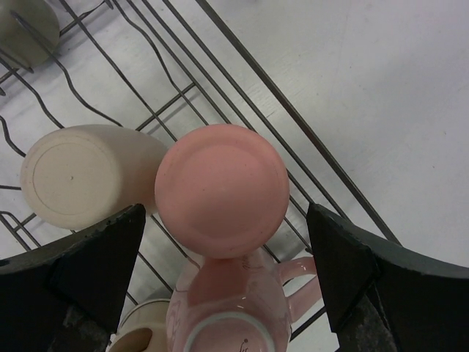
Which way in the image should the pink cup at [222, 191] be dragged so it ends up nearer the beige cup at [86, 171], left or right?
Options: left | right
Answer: left
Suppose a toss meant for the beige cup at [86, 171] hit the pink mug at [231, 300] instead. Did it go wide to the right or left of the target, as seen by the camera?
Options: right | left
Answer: right
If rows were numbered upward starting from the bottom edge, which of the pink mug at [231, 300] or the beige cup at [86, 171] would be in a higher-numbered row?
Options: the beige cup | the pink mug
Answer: the beige cup
